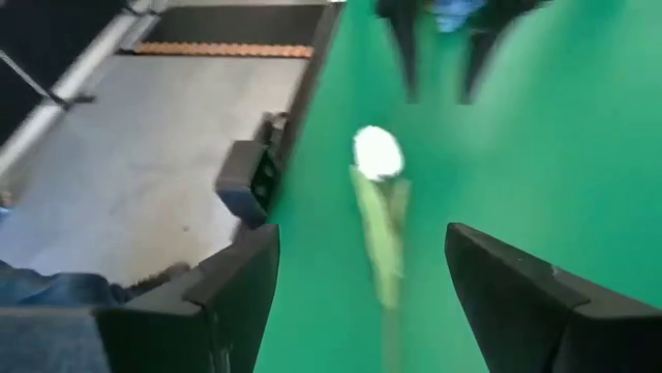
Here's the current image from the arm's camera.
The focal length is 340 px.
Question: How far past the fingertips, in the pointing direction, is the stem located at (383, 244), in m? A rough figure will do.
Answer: Approximately 0.12 m.

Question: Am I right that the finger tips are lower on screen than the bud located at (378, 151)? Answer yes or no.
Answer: Yes.

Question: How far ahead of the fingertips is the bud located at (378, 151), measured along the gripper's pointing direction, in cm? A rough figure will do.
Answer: Approximately 17 cm.

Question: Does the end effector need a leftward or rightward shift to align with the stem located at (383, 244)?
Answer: Right.

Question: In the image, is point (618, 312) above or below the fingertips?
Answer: Below.

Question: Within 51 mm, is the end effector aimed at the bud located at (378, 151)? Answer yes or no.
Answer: Yes.

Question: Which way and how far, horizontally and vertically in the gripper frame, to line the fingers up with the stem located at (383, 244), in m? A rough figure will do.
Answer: Right by 0.03 m / down by 0.07 m.

